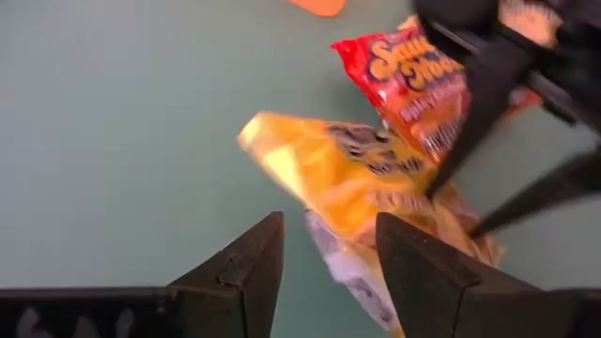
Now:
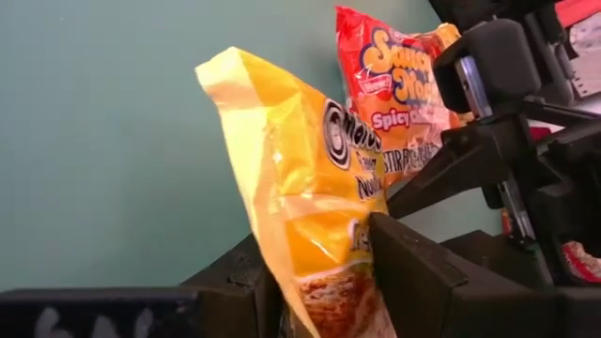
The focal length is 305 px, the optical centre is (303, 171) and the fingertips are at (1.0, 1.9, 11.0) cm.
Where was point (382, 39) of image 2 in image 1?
[381, 48]
